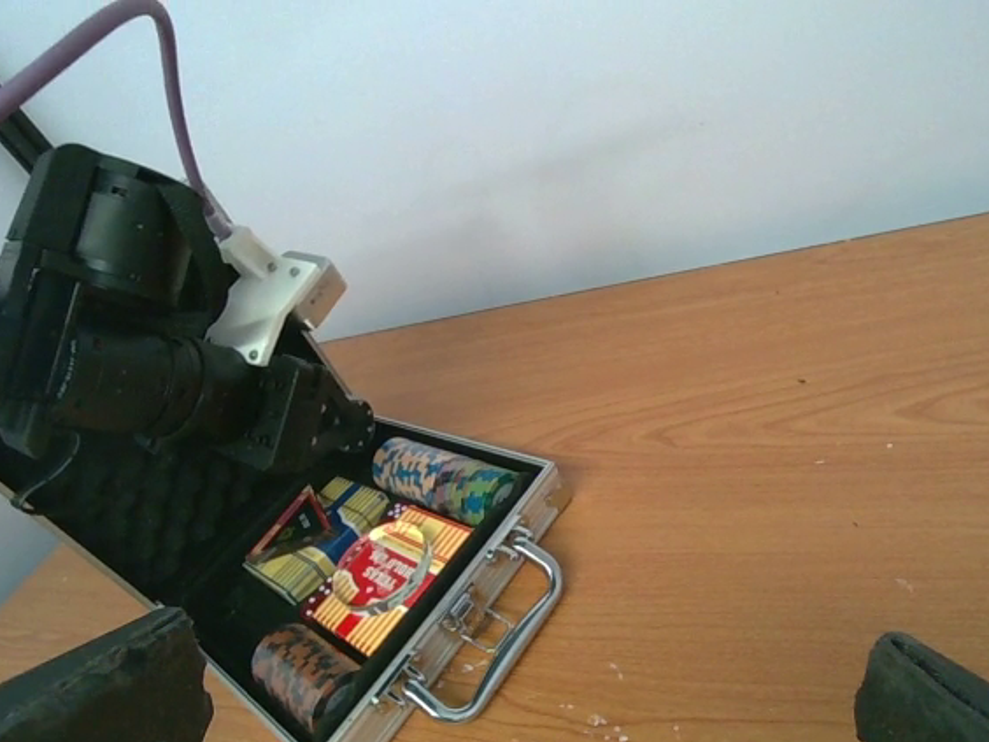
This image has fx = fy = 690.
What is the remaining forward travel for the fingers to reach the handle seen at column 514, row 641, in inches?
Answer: 7.6 inches.
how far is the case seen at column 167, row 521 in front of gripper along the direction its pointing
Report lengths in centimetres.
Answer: 30.8 centimetres.
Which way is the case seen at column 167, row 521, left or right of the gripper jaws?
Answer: Left.
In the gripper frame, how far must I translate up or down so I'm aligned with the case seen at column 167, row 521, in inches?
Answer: Down: 8.1 inches.
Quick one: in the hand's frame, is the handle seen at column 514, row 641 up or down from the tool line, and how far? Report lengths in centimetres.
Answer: Down: 19.7 centimetres.
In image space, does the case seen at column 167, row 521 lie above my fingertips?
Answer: Yes.
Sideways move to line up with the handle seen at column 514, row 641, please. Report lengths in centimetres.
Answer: Left: 1.1 centimetres.
